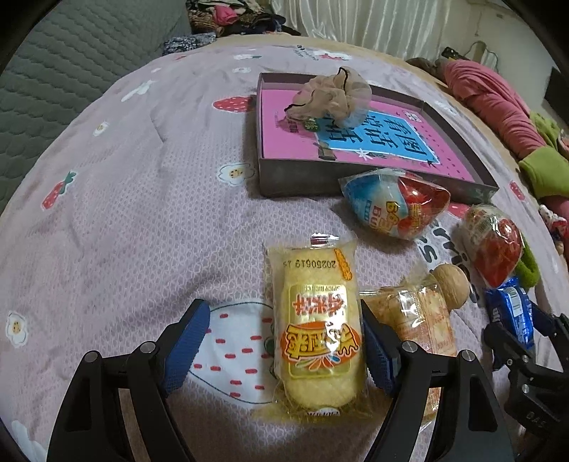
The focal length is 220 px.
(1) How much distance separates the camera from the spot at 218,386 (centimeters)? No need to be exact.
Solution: ~9 cm.
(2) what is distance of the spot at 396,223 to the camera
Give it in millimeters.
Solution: ~132 mm.
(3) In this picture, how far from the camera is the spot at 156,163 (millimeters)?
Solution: ~177 mm.
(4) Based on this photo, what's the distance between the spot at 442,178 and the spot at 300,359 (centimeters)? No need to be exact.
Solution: ~20 cm.
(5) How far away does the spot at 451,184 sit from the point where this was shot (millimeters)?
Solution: ~169 mm.
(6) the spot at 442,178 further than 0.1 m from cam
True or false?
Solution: True.
